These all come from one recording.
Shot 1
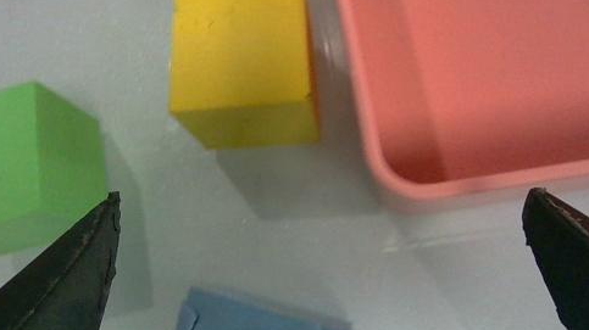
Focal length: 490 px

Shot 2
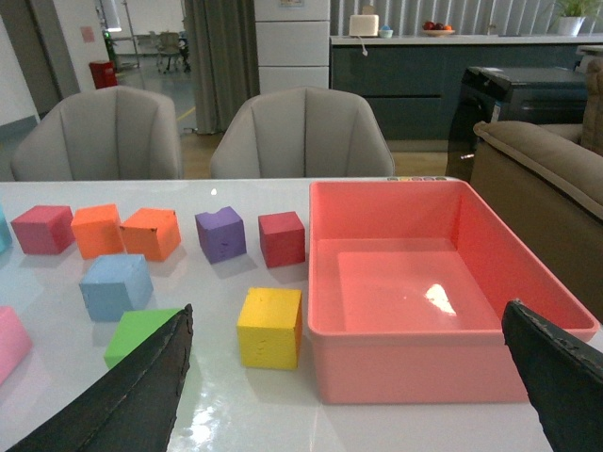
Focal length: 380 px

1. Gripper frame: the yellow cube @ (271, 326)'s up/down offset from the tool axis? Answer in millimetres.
down: 201 mm
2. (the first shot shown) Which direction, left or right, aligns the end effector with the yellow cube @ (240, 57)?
left
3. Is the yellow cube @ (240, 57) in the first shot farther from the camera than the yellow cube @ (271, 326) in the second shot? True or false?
false
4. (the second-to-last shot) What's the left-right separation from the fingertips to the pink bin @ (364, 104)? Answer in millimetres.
right: 23 mm
